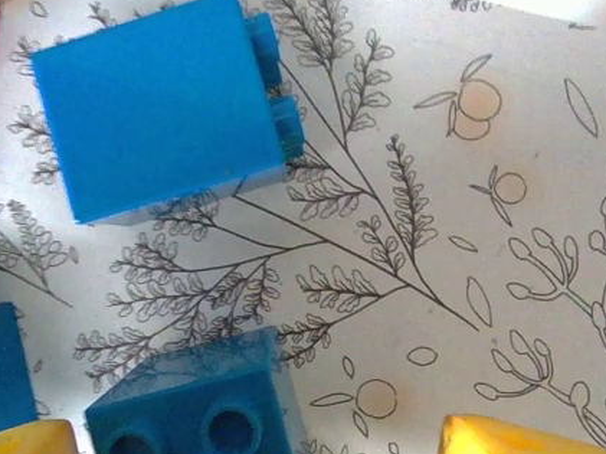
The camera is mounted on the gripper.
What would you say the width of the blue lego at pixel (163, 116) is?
3.2 cm
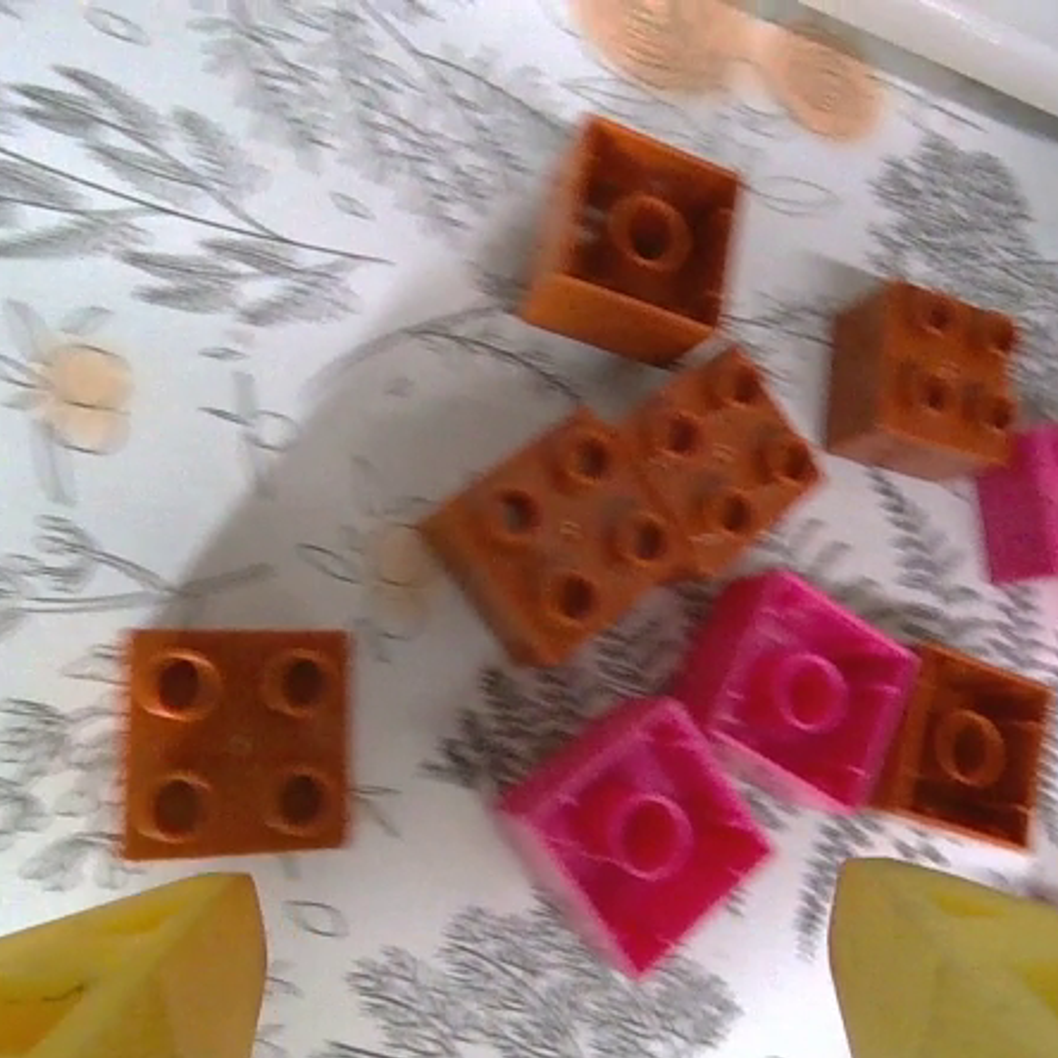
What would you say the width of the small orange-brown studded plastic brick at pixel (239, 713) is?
2.9 cm
